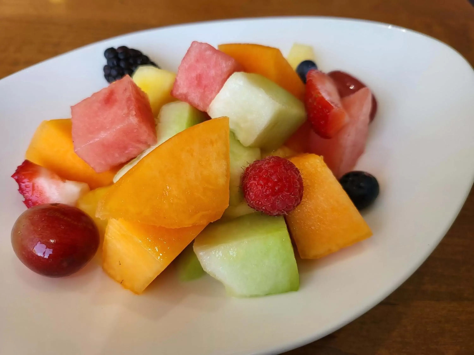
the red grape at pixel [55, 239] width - 0.021m
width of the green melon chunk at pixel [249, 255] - 0.029m
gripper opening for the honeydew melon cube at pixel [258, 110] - 0.027m
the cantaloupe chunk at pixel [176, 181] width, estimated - 0.024m
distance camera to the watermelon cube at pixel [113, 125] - 0.139m
